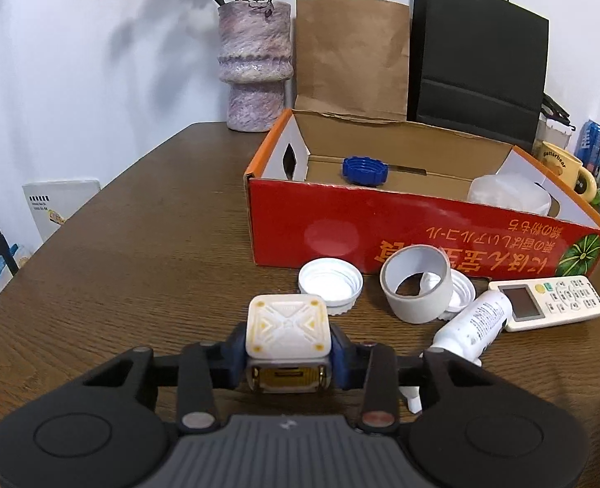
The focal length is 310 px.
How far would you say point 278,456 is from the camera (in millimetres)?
47

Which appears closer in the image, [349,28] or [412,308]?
[412,308]

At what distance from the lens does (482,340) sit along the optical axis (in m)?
0.140

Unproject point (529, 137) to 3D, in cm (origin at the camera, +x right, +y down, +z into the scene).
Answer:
(43.1, -20.2, 43.3)

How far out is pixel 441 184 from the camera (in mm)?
367

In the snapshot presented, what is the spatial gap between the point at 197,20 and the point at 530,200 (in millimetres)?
646

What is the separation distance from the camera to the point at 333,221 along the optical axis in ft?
0.630

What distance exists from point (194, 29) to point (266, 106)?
0.261 meters

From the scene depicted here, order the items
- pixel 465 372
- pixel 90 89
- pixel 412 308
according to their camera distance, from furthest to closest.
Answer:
pixel 90 89
pixel 412 308
pixel 465 372

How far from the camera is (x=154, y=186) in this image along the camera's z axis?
334 mm

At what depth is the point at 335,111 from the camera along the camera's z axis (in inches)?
20.18

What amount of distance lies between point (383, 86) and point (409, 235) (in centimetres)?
39.5

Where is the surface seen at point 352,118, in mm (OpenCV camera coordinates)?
(66, -158, 361)

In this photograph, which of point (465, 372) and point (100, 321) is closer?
point (465, 372)

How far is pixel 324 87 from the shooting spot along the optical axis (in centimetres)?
49.9

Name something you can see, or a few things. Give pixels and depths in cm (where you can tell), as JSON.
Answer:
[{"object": "tape roll", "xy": [417, 293]}, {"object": "remote", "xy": [547, 303], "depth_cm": 17.4}, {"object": "white lid", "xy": [330, 278], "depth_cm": 19.2}, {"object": "white spray bottle", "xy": [473, 326], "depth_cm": 14.5}, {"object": "blue lid", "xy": [364, 171], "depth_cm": 32.9}, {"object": "red cardboard box", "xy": [374, 227], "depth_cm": 19.1}]

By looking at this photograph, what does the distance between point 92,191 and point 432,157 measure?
857 mm

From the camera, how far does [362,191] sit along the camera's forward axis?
176 millimetres
